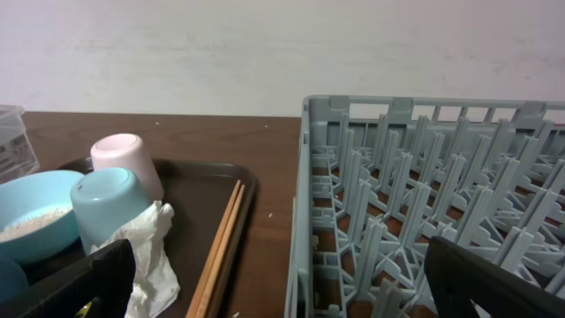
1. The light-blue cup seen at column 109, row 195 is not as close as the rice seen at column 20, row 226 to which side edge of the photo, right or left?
left
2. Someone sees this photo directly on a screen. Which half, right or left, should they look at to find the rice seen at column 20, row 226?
left
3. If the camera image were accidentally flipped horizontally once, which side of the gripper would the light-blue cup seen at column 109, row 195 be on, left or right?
right
